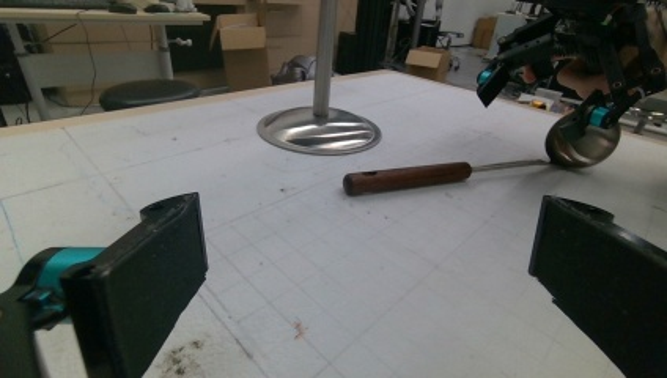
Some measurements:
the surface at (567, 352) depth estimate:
176 mm
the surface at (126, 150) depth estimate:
335 mm
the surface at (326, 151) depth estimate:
363 mm
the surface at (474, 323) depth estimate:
188 mm
